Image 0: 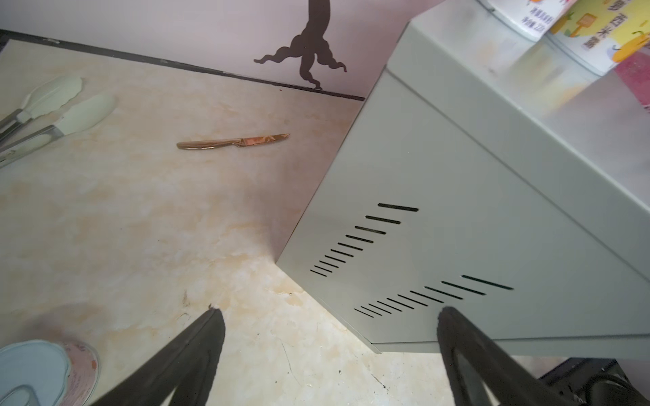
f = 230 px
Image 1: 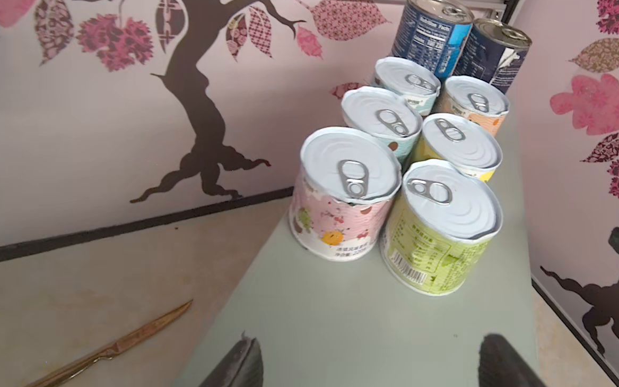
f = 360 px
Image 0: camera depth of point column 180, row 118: 438 mm.
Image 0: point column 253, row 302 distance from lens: 332 mm.
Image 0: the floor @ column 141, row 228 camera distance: 328 mm.
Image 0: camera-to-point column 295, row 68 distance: 611 mm.
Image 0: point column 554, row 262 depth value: 120 mm.
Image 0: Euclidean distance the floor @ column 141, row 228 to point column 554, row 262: 443 mm.
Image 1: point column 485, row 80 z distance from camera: 388 mm.
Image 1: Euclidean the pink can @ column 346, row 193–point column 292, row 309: 78 mm.
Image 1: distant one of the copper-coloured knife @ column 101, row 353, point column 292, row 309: The copper-coloured knife @ column 101, row 353.
